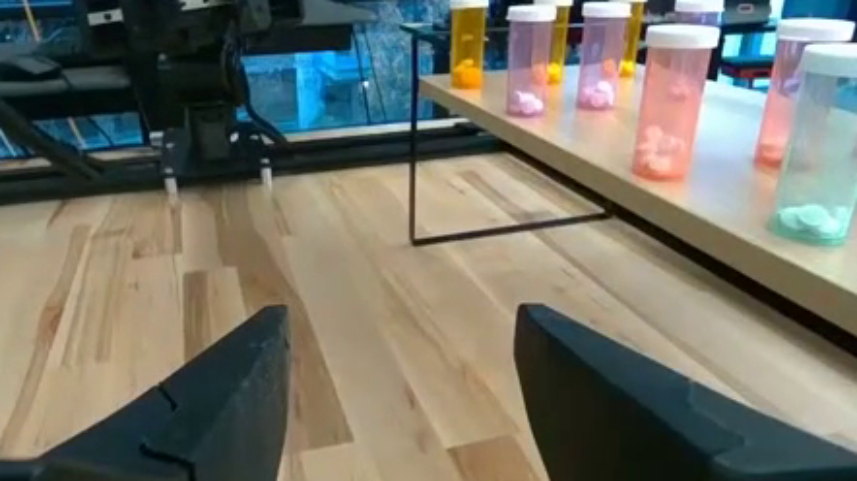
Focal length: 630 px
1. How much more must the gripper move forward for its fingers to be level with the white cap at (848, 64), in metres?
Roughly 0.112 metres
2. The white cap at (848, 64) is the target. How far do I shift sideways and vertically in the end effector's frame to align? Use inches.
Right 5.9 inches and up 1.2 inches
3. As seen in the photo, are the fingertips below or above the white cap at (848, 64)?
Below
